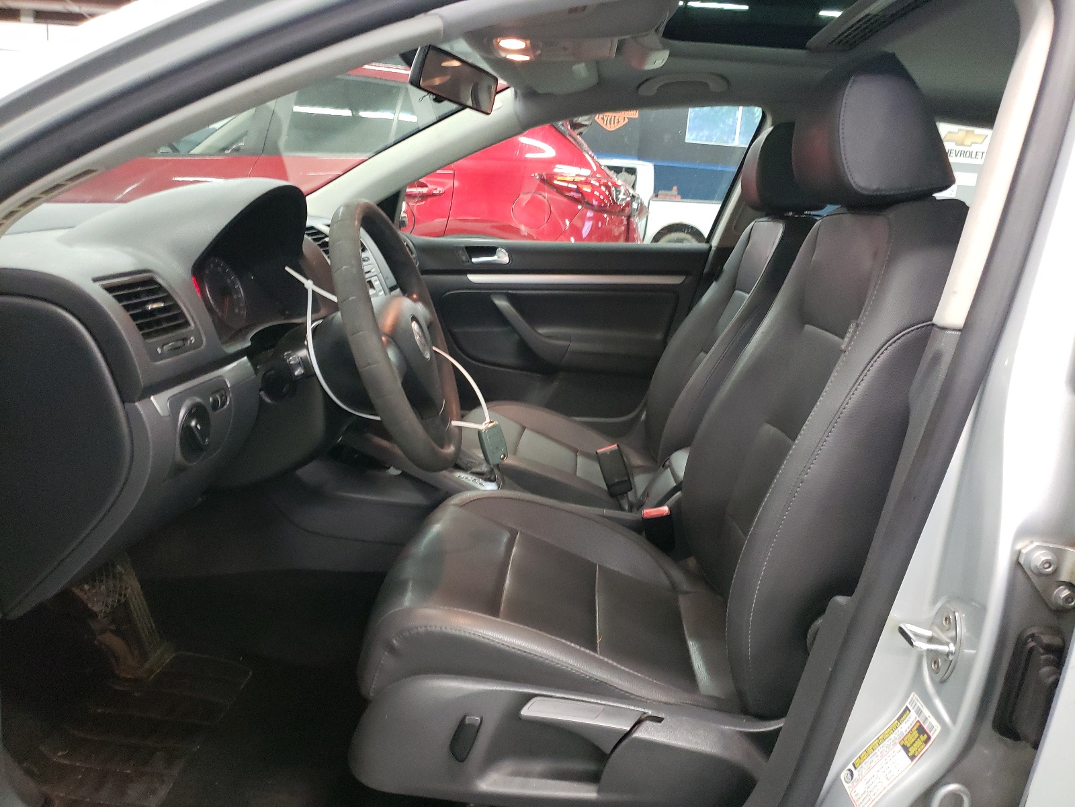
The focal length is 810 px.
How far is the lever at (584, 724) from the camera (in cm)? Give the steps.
Endpoints: (520, 712), (630, 728)
Actual span ≈ 13.1 cm
Span in the image = √((630 − 520)² + (728 − 712)²) = 111 px
Distance = focal length × actual span / span in the image = 810 × 13.1 / 111 = 95.6 cm
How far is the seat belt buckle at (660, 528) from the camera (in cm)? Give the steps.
Endpoints: (665, 504), (665, 552)
Actual span ≈ 8.4 cm
Span in the image = 552 − 504 = 48 px
Distance = focal length × actual span / span in the image = 810 × 8.4 / 48 = 141.8 cm
